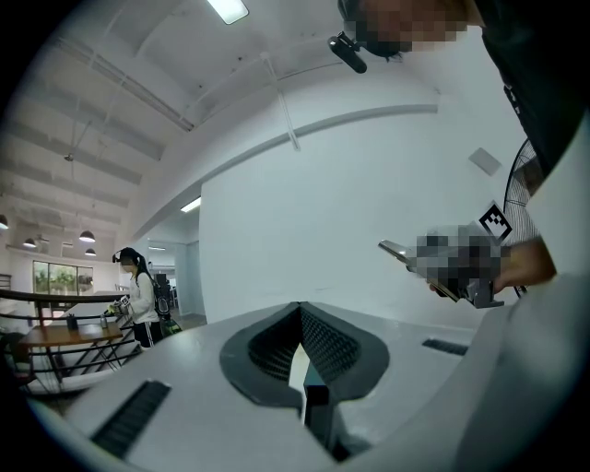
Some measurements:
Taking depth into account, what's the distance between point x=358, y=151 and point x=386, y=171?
About 232 millimetres, straight-line.
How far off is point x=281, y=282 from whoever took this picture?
The camera is 821 millimetres from point x=281, y=282.
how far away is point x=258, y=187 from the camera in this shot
I'd estimate 1001 millimetres.
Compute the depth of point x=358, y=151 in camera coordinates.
Roughly 798 millimetres from the viewpoint.
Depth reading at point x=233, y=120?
Its depth is about 1259 millimetres.
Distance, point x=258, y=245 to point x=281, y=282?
289 millimetres or so.
